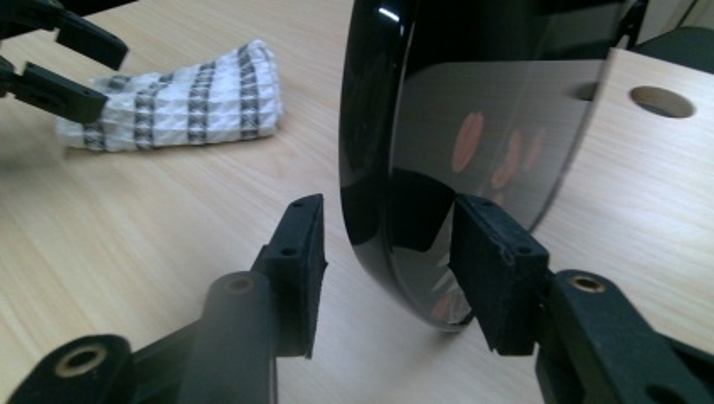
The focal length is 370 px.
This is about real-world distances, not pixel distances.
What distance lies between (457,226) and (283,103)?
9.35 inches

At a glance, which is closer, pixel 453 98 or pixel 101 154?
pixel 453 98

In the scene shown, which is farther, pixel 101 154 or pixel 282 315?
pixel 101 154

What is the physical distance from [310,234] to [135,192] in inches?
8.00

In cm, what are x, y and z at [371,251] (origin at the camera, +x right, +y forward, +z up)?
(0.4, 9.0, -1.2)

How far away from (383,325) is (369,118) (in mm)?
132

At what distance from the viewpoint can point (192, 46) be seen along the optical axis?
0.373 m

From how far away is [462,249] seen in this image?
9.8 centimetres

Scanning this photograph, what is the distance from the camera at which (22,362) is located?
166mm

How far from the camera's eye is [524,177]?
16.9cm

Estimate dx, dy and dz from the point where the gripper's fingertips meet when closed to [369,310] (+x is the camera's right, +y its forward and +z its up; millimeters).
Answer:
(-2, 72, -48)

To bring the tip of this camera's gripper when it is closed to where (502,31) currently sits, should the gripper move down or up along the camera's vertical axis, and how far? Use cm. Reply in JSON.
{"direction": "up", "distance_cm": 5.0}

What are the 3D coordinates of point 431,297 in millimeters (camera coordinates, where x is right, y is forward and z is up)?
(24, 118, -31)

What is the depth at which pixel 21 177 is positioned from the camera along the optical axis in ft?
0.804

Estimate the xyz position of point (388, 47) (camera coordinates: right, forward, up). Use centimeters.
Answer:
(0.6, 6.7, 2.8)

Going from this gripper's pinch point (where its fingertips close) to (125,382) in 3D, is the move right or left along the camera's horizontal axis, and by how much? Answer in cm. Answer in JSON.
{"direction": "left", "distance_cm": 4.3}

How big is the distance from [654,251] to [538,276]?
195 mm

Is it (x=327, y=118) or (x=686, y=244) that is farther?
(x=327, y=118)

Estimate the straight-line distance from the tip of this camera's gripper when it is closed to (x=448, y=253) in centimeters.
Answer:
2.7

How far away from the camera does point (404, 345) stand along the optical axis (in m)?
0.173

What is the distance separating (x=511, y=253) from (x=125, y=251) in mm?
210

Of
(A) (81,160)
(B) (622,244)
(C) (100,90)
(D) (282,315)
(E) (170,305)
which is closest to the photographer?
(D) (282,315)

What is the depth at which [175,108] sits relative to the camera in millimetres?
254

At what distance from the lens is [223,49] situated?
1.208 ft

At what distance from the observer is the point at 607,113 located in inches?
11.95

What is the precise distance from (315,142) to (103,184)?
145 millimetres

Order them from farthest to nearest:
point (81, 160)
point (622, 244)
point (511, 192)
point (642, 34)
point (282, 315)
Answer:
point (642, 34)
point (81, 160)
point (622, 244)
point (511, 192)
point (282, 315)
